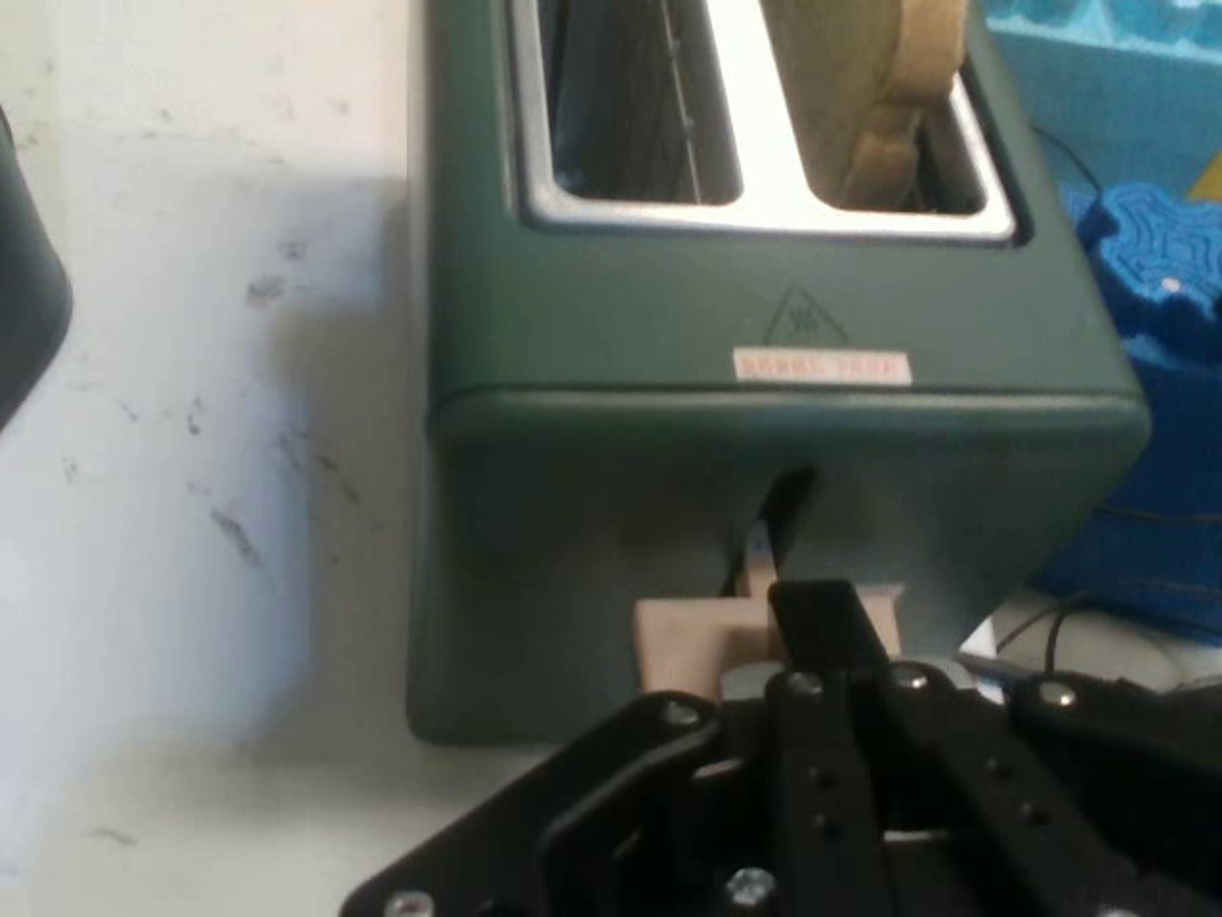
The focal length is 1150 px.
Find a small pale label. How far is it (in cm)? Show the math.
Location: (820, 365)
Edge pixels: (733, 364), (909, 369)
Size in the image = √((909 - 733)² + (369 - 364)²) = 176 px
Physical size ≈ 3.0 cm
Depth = focal length × physical size / size in the image = 1150 × 3.0 / 176 = 19.6 cm
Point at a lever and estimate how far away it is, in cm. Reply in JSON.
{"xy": [699, 648], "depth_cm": 18.0}
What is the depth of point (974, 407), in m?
0.192
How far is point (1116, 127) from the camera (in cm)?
106.8
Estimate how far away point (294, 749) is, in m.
0.298
